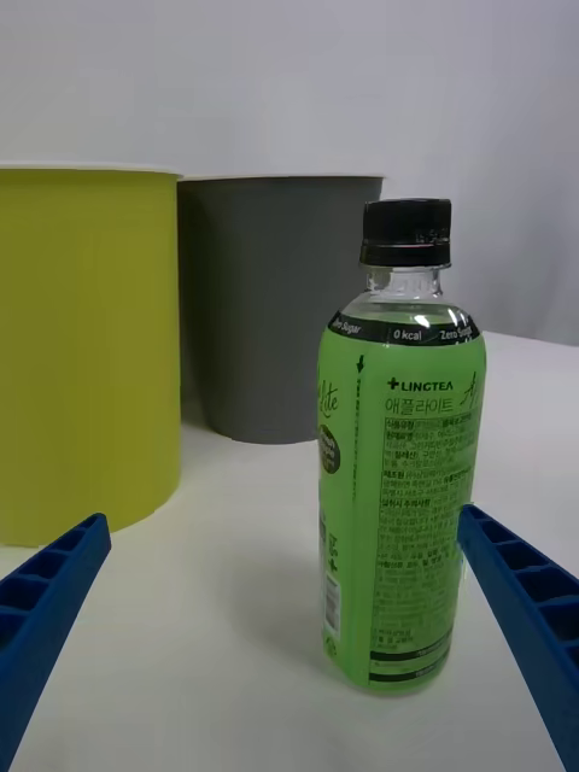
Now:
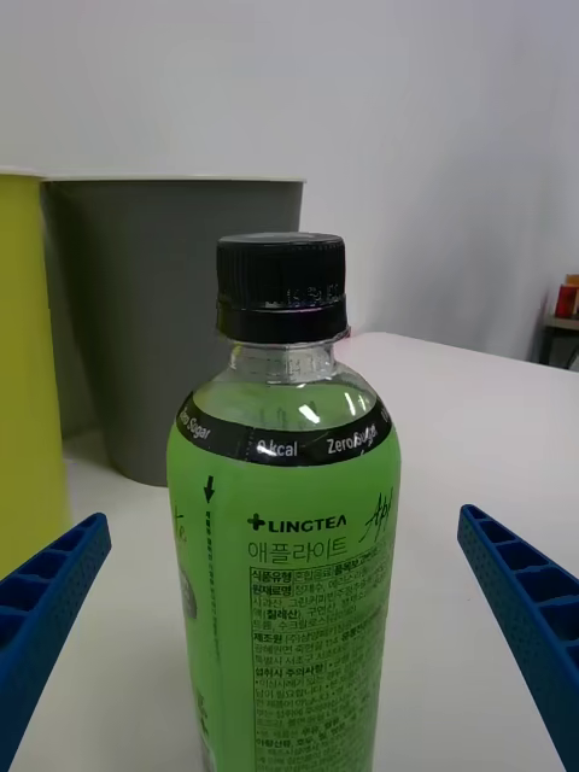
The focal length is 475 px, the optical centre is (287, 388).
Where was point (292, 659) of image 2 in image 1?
[409, 492]
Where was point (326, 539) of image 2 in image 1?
[438, 398]
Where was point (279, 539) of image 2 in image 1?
[407, 396]
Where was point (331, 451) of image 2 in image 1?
[443, 338]
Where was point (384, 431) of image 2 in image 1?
[476, 332]
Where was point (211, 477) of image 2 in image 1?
[362, 355]
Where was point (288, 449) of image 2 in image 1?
[415, 335]
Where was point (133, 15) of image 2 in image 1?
[234, 42]
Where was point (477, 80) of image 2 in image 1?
[541, 78]
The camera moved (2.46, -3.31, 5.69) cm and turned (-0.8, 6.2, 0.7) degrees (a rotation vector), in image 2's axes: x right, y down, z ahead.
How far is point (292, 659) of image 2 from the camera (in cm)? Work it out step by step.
In image 1: (409, 492)
Lens distortion: small
With the camera's turn undone = (409, 492) rotated by (0.8, -6.2, -0.7) degrees = (356, 482)
Parallax in y = 482 - 659 = -177 px
Pixels from centre = 482 - 388 = 94 px
Depth = (focal length × move down - pixels from centre × move ahead) / parallax = (475 × (-3.31) - 94 × 5.69) / (-177) = (-1572.25 - 534.86) / (-177) = -2107.11 / (-177) = 11.9 cm
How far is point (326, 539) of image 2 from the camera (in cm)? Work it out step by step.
In image 1: (438, 398)
Lens distortion: small
With the camera's turn undone = (438, 398) rotated by (0.8, -6.2, -0.7) degrees = (383, 390)
Parallax in y = 390 - 539 = -149 px
Pixels from centre = 390 - 388 = 2 px
Depth = (focal length × move down - pixels from centre × move ahead) / parallax = (475 × (-3.31) - 2 × 5.69) / (-149) = (-1572.25 - 11.38) / (-149) = -1583.63 / (-149) = 10.6 cm
